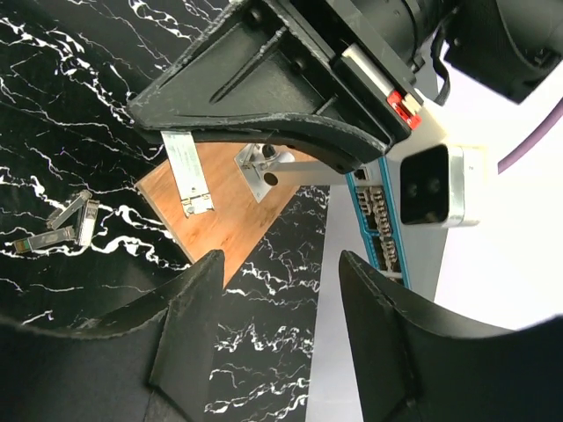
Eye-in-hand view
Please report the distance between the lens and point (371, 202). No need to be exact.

35 cm or so.

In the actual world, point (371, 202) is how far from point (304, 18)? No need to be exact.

Looks like 21 cm.

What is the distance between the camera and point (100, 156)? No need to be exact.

Close to 43 cm.

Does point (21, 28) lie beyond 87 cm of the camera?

no

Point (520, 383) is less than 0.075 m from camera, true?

yes

